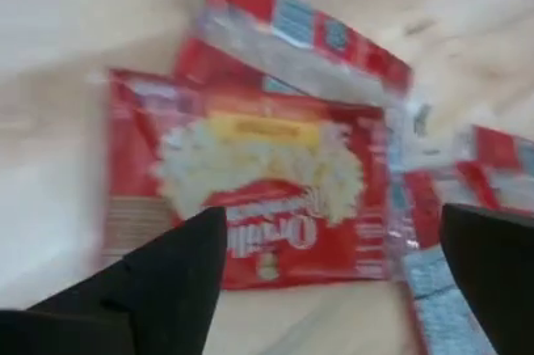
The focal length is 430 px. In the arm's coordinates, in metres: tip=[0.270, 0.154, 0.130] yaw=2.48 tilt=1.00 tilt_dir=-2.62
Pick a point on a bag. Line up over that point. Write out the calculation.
Bag: pixel (252, 180)
Spot straight below the gripper: (177, 314)
Offset right in the image ≈ 0.023 m
Offset up in the image ≈ 0.067 m
Image right, in the arm's axes = (cos(yaw), sin(yaw)) = (cos(2.48), sin(2.48)) = (-0.789, 0.614)
Image up, in the arm's axes = (-sin(yaw), cos(yaw)) = (-0.614, -0.789)
Move = offset right · image right + offset up · image up = 0.023 · (-0.789, 0.614) + 0.067 · (-0.614, -0.789) = (-0.059, -0.039) m
New position = tip + move = (0.270, 0.154) + (-0.059, -0.039) = (0.211, 0.115) m
Distance to move = √((-0.059)² + (-0.039)²) = 0.071 m
Lined up already (within 0.02 m)? 0.071 ≥ 0.02, so no
